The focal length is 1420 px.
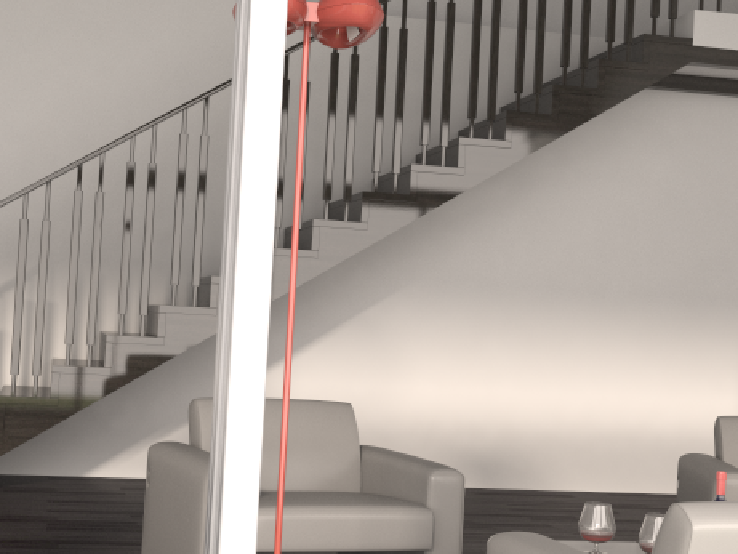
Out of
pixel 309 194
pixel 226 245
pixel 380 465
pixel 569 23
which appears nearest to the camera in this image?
pixel 226 245

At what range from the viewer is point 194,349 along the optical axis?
28.8ft

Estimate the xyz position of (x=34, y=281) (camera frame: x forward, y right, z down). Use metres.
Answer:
(8.58, -2.03, 0.02)

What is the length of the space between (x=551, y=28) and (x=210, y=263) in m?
3.31

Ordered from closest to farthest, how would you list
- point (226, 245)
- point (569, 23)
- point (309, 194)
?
point (226, 245) → point (569, 23) → point (309, 194)

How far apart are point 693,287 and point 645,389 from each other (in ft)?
2.51

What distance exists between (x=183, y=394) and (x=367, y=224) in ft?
5.59

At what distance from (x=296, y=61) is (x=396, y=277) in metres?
1.51

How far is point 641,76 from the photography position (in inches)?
331

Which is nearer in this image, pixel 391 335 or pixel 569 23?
pixel 569 23

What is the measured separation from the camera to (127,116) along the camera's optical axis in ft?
28.6

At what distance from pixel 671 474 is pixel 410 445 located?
180 cm

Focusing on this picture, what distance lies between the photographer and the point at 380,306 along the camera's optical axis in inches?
356

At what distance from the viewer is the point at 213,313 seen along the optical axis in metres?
7.81

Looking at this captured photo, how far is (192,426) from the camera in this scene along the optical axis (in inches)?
210

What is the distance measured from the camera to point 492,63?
820 cm

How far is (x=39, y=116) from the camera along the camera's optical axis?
8606 mm

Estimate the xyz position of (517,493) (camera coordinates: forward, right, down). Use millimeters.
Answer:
(8965, 938, 1366)

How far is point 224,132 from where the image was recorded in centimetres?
885

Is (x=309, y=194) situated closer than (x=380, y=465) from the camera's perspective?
No

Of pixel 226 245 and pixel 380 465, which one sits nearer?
pixel 226 245

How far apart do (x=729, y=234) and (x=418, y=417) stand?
247 centimetres

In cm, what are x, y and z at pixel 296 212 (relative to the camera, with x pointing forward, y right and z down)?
(332, -17, -15)
